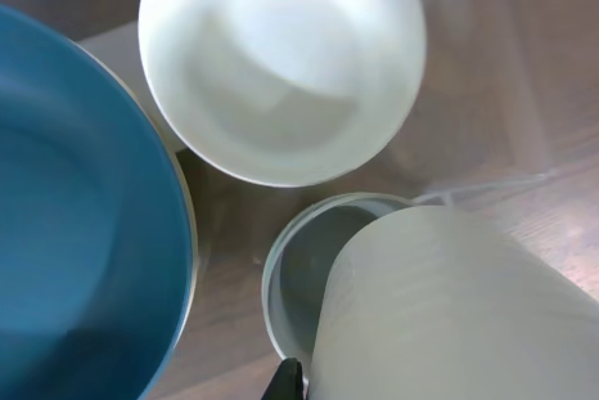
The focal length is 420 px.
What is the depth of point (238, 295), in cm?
25.3
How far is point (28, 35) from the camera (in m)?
0.165
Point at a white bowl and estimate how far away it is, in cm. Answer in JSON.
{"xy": [282, 84], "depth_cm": 22.0}
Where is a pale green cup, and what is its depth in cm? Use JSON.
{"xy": [293, 263], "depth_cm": 24.9}
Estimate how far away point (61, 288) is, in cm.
21.3
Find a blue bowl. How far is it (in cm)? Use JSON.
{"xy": [18, 245], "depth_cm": 21.0}
